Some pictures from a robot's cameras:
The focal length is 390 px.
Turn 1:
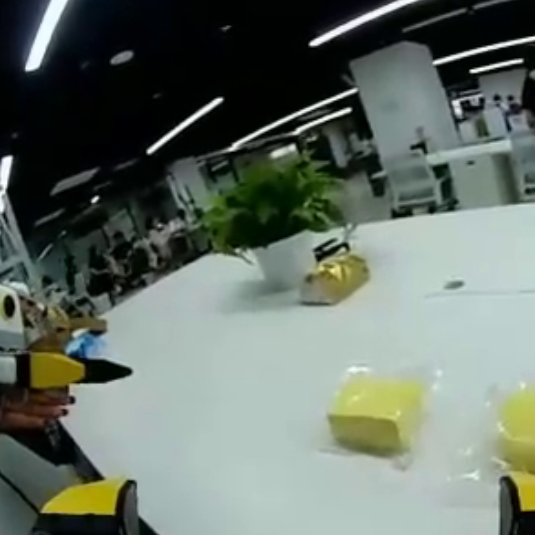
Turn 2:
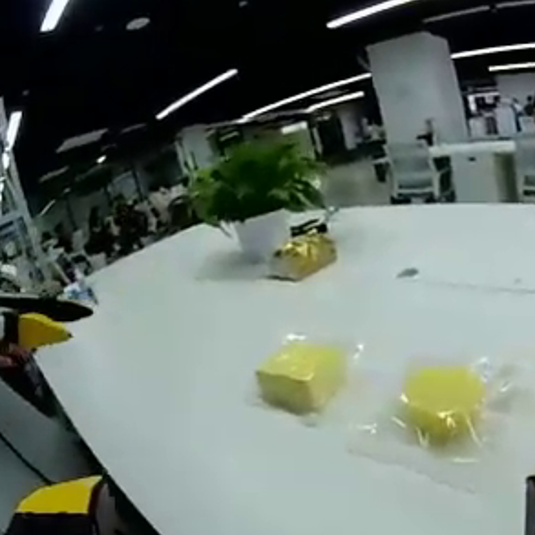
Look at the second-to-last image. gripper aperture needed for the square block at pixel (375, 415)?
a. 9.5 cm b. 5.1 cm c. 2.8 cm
a.

